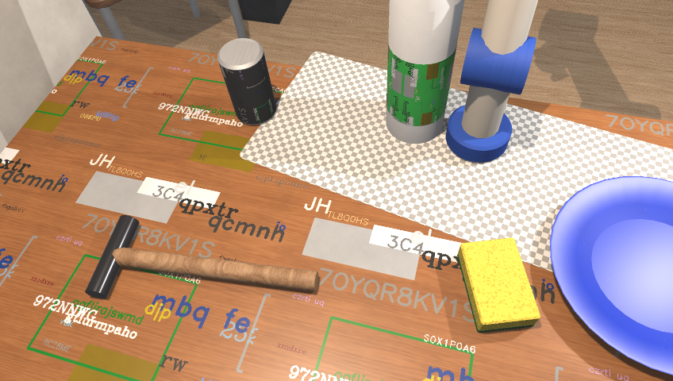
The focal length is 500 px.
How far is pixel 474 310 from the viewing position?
58.3 centimetres

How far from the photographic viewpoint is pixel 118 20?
203.5 centimetres

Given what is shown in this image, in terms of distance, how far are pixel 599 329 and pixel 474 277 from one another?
0.14m

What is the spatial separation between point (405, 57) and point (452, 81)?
1.17 meters

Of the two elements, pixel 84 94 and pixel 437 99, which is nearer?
pixel 437 99

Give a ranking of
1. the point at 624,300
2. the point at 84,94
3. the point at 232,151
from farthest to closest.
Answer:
1. the point at 84,94
2. the point at 232,151
3. the point at 624,300

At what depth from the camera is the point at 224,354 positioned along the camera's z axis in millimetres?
586

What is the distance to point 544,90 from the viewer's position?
167.0cm

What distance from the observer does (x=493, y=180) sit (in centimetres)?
69.9

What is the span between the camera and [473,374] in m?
0.56

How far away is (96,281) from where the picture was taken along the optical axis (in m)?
0.62

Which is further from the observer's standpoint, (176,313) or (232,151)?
(232,151)

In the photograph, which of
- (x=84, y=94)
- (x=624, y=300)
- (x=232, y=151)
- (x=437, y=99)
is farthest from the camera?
(x=84, y=94)

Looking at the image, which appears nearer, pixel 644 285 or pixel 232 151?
pixel 644 285

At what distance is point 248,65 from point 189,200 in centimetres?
20.9

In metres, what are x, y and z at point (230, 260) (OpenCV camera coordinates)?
(-0.135, 0.090, 0.633)

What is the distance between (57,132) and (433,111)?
59.9 cm

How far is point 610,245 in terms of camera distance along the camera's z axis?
0.63 m

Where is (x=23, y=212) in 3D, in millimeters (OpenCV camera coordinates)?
(-455, 32, 720)

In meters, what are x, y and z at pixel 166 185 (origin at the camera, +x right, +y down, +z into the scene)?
(-0.251, -0.008, 0.731)

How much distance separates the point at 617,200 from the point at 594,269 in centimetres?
10.8

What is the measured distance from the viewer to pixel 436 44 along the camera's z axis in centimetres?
59.2

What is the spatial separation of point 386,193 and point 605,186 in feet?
0.95
